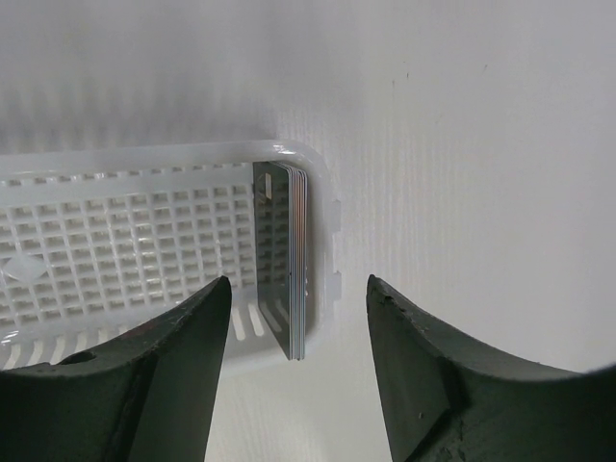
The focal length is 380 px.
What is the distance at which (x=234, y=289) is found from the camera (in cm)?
21.0

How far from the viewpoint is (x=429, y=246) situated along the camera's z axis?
0.244 m

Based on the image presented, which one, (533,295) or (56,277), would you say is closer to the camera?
(56,277)

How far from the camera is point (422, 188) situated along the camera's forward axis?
9.01 inches

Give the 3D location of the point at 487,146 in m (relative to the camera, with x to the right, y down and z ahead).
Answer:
(0.113, -0.055, 0.235)

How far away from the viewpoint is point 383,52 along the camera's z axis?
0.197 meters

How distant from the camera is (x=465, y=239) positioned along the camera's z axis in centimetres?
25.2

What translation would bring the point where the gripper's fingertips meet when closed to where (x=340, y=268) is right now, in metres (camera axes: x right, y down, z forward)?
(0.023, 0.000, 0.079)

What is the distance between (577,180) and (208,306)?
28.0cm

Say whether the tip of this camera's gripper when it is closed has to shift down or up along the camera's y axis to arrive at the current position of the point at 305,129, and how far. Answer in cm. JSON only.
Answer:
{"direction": "up", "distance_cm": 7.4}

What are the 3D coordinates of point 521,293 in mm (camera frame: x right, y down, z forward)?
(163, 45, 285)

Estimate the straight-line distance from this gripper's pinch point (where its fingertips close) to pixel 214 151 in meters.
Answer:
0.082

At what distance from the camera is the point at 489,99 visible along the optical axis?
0.225m

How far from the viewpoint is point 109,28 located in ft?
0.516

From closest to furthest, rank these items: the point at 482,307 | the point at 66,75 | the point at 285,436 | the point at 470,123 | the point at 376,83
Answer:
the point at 66,75 → the point at 376,83 → the point at 470,123 → the point at 285,436 → the point at 482,307

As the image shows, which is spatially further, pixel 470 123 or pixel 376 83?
pixel 470 123

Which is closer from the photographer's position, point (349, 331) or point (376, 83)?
point (376, 83)

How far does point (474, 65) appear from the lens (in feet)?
0.707

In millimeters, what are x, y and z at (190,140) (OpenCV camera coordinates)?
(-56, -45, 180)

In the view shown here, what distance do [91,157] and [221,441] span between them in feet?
0.613

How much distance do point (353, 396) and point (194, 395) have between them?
0.619 feet

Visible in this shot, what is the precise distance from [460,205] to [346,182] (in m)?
0.083

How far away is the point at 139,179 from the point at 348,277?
129mm

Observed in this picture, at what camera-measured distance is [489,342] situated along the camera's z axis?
0.952ft

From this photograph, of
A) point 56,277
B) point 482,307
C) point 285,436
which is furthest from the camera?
point 482,307

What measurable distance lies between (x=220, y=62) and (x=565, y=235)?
10.65 inches

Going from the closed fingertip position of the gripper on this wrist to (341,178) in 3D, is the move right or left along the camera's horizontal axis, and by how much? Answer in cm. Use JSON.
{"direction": "right", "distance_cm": 2.2}
